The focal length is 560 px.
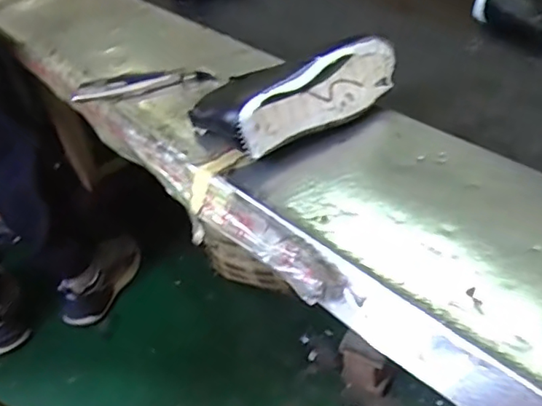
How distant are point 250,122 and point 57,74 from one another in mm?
423

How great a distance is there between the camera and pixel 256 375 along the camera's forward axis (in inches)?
47.67

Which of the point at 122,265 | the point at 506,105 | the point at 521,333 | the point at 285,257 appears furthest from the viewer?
the point at 122,265

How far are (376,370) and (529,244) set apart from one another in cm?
71.2

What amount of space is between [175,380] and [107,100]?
2.235 feet

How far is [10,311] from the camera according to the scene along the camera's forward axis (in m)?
1.313

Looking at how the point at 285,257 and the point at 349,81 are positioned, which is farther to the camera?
the point at 349,81

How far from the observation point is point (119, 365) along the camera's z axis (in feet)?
4.111

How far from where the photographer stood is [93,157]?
1688 mm

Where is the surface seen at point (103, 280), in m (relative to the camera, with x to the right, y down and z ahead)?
(-0.407, 0.189, 1.374)

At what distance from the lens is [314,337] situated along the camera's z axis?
49.64 inches

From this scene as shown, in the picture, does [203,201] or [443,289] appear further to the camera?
[203,201]

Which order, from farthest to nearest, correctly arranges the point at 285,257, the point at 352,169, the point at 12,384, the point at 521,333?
the point at 12,384 > the point at 352,169 > the point at 285,257 > the point at 521,333

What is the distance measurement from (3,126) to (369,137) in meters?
0.847

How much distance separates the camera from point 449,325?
1.475ft

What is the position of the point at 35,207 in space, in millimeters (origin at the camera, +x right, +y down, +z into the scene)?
(-541, 11, 1294)

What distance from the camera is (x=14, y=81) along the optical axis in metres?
1.159

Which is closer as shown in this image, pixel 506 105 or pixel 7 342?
pixel 506 105

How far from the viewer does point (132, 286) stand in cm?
141.6

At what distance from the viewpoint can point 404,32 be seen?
888 mm

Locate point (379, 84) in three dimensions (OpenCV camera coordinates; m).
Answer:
(0.128, -0.140, 0.668)

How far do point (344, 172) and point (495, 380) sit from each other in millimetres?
276

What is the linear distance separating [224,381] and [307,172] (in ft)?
2.392
